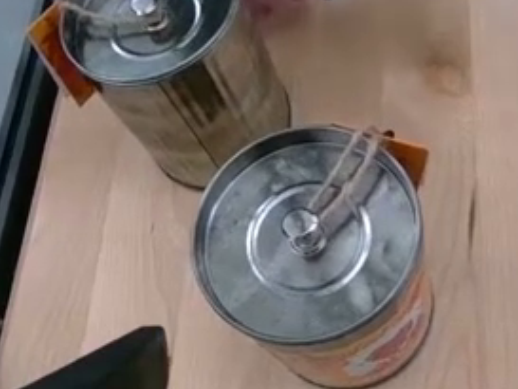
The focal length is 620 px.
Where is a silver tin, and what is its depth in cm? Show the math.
Position in the image: (185, 76)
Edge pixels: (109, 103), (243, 7)
Size in pixels = sqrt((243 - 109)^2 + (103 - 7)^2) = 165 px
Actual size ≈ 6.5 cm
Distance from the camera = focal length * actual size / size in pixels = 620 * 6.5 / 165 = 24.4 cm
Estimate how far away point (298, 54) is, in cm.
33.4
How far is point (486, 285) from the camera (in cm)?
26.9
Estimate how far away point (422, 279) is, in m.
0.223
